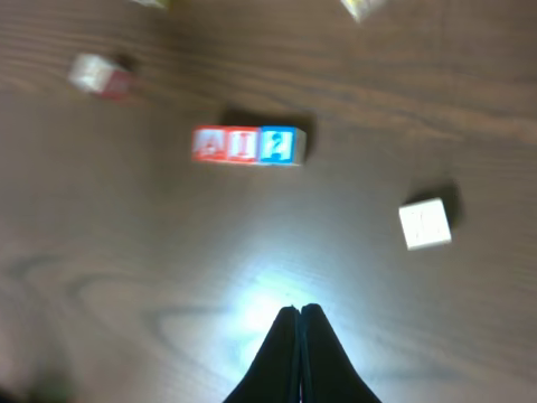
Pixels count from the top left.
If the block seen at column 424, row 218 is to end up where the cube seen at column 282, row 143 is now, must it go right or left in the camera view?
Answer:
left
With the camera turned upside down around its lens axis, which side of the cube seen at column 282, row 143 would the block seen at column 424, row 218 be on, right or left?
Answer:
left
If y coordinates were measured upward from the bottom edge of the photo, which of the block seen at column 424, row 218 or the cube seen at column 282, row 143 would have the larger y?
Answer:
the cube
